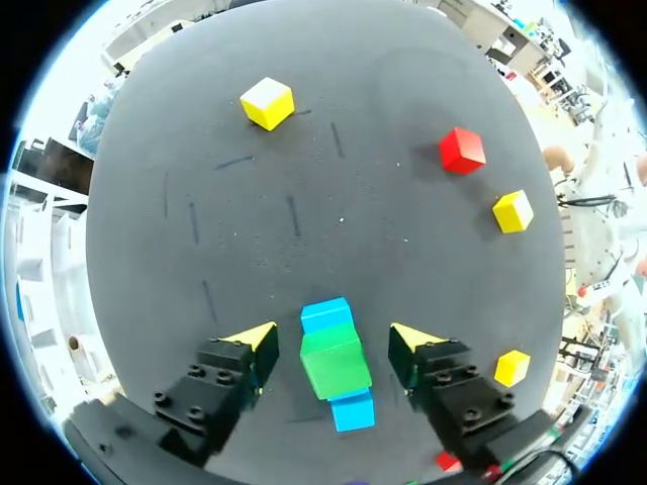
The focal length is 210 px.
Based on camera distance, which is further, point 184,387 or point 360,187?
point 360,187

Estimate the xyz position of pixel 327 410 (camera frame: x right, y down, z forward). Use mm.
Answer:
(-5, 144, 147)

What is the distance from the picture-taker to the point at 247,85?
0.522 feet

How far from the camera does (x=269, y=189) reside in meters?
0.15

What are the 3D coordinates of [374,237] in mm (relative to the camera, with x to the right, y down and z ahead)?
(31, -7, 158)

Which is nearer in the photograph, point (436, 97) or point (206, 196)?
point (206, 196)

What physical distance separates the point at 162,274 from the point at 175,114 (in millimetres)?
173

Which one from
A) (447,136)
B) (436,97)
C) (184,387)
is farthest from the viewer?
(436,97)

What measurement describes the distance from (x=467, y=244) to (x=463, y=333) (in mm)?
84

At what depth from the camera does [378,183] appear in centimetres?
16.1

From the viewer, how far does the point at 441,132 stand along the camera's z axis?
16.9cm

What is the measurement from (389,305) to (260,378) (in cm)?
10.8

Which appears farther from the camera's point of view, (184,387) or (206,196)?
(206,196)

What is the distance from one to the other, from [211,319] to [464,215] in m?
0.23

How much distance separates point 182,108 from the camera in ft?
0.50

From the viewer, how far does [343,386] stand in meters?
0.09

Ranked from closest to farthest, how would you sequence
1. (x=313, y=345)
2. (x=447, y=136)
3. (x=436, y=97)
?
(x=313, y=345) < (x=447, y=136) < (x=436, y=97)

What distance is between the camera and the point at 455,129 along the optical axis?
0.451ft

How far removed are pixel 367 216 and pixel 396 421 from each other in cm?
19.9

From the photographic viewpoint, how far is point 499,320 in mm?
163

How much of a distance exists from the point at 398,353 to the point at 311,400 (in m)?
0.11

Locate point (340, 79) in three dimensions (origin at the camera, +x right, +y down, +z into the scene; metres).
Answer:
(0.007, -0.169, 0.166)

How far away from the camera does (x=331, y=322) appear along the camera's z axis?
0.12m
